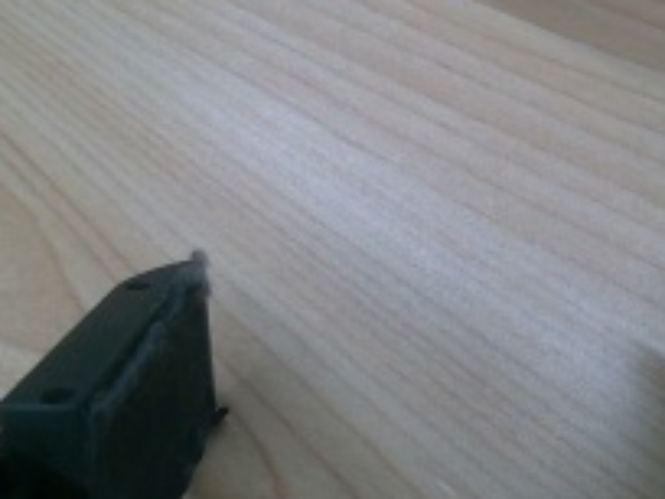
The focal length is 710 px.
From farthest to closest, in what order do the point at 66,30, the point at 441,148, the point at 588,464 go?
the point at 66,30, the point at 441,148, the point at 588,464

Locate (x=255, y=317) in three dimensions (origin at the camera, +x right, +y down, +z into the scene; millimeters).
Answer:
(-12, 11, 112)

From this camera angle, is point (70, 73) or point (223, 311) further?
point (70, 73)

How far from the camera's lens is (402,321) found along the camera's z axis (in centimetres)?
11.0

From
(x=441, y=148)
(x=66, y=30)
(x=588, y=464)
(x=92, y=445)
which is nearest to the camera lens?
(x=92, y=445)

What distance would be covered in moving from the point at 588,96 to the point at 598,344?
5.1 centimetres

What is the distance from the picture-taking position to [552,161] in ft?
0.41

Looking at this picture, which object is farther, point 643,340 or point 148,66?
point 148,66

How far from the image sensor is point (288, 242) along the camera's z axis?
119 mm

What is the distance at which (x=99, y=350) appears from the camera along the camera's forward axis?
71 millimetres

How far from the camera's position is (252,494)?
0.324 ft

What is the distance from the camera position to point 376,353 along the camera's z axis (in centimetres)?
10.8

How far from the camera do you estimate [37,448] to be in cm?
6.3

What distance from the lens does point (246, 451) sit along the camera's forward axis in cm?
10.2

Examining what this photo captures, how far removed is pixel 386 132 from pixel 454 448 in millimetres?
58

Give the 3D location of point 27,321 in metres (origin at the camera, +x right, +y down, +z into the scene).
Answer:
(-0.047, 0.011, 0.115)

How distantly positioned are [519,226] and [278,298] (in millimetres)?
42

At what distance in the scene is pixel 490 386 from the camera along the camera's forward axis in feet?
0.34

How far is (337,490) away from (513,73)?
3.31 inches

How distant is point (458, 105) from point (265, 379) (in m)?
0.06

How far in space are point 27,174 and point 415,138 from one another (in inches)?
2.72

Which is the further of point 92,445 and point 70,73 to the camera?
point 70,73

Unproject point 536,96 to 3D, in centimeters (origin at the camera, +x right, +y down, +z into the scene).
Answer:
(3.9, -2.9, 13.1)
